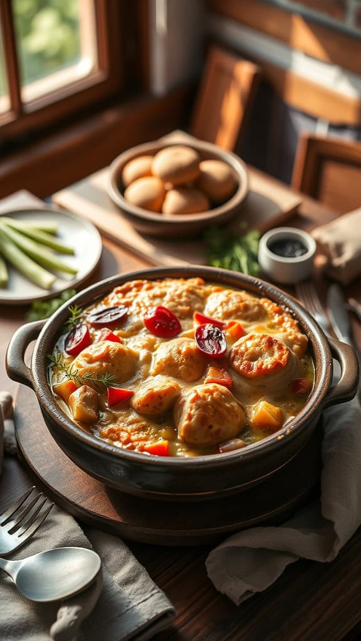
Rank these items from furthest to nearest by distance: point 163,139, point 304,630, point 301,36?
point 301,36
point 163,139
point 304,630

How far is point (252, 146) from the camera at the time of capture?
4316 mm

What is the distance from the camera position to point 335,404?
67.5 inches

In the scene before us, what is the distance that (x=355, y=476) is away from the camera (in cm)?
166

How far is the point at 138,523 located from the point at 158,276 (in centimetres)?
72

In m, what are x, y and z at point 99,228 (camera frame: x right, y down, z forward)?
(-0.31, -0.35, 2.65)

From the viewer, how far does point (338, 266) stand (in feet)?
7.69

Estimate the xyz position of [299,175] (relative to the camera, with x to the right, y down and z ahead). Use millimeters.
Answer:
(559, -679, 3270)

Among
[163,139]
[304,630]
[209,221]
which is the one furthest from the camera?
[163,139]

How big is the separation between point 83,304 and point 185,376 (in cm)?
40

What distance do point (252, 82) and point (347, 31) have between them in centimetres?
54

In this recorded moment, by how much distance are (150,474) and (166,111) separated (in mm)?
3194

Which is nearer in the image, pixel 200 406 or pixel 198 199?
pixel 200 406

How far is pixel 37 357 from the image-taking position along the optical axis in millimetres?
1678

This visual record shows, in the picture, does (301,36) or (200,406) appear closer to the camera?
(200,406)

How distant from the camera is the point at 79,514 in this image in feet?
5.32

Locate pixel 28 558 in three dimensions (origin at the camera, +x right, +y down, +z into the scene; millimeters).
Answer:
(-321, 502, 1475)

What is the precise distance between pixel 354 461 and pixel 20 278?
1275mm

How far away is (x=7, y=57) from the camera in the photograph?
3432mm

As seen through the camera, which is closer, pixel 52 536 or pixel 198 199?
pixel 52 536

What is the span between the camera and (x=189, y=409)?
60.5 inches

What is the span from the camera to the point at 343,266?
2.33 metres

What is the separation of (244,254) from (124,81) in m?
2.17
